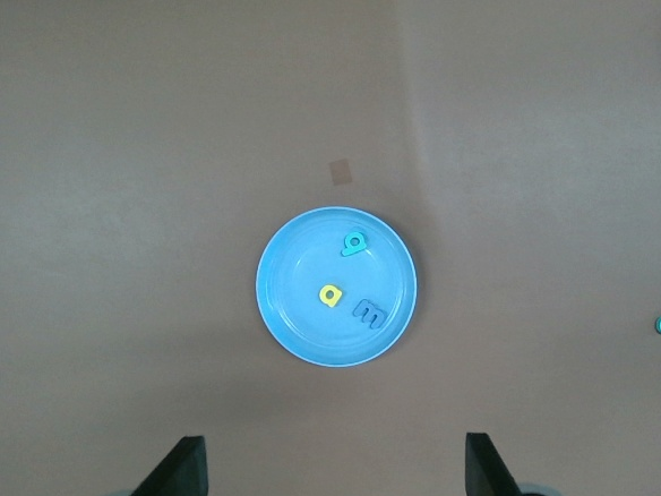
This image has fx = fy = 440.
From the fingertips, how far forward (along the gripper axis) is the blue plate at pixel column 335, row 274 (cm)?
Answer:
39.4 cm
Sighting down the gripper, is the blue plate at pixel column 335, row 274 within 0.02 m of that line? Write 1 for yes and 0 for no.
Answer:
0
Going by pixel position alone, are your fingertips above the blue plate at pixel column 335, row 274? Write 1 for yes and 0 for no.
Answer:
0
